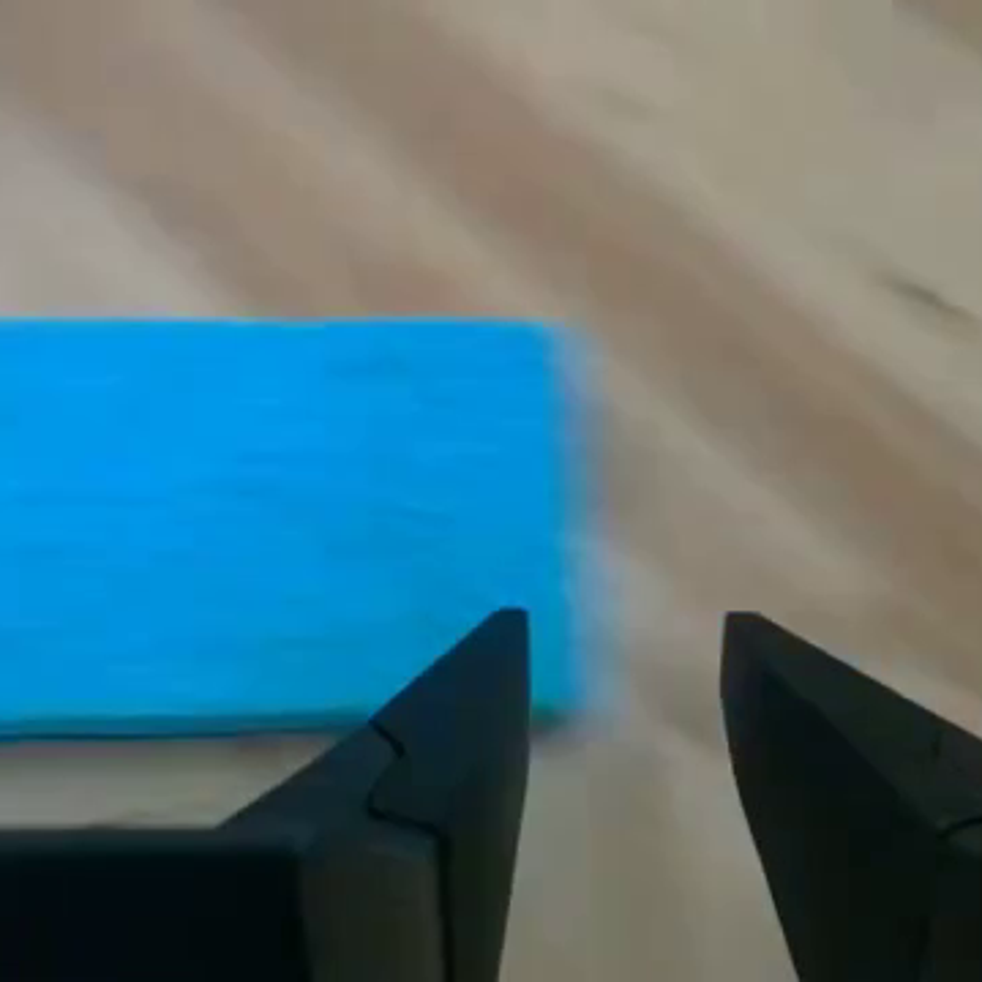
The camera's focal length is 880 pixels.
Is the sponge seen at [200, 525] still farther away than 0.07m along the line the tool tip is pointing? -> no
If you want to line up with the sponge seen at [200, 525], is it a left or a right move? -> left
